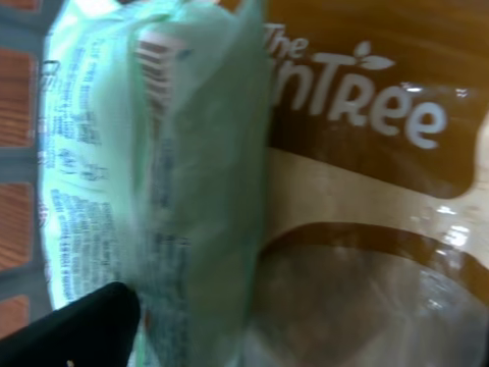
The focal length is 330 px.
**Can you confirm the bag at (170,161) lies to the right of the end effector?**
Nope.

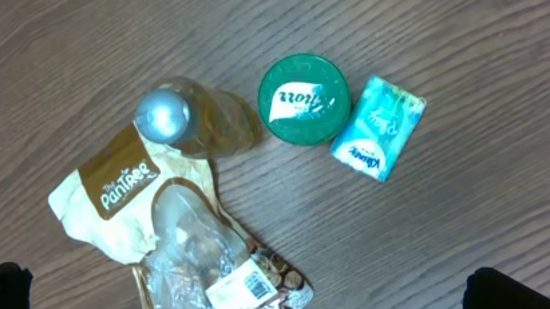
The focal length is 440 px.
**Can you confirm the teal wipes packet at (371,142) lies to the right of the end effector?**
Yep.

